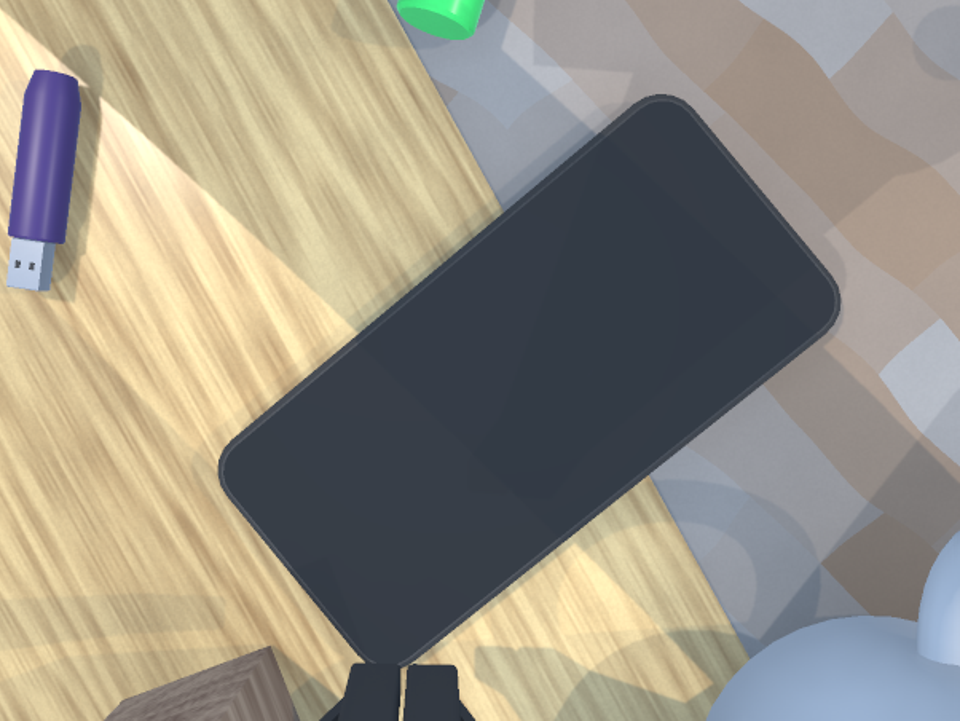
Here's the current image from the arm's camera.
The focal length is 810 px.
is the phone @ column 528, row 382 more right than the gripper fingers yep
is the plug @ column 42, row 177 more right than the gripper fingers nope
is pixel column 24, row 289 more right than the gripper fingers nope
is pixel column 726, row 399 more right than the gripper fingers yep
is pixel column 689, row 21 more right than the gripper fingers yep
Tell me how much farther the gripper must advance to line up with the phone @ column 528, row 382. The phone @ column 528, row 382: 36 mm.
